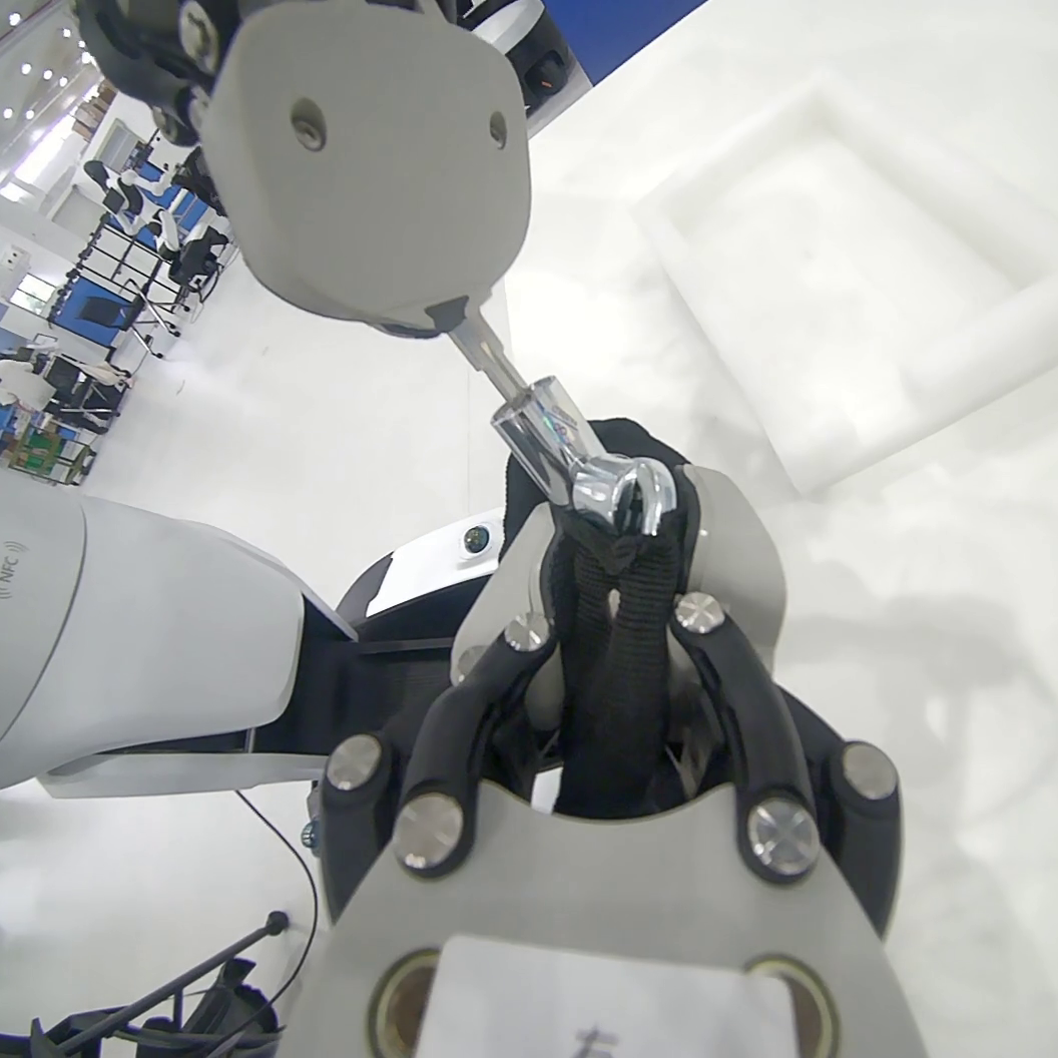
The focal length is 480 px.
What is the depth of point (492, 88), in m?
0.089
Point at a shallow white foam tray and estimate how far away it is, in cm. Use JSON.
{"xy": [872, 285], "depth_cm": 27.4}
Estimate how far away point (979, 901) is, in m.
0.172
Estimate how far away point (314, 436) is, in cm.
210.3
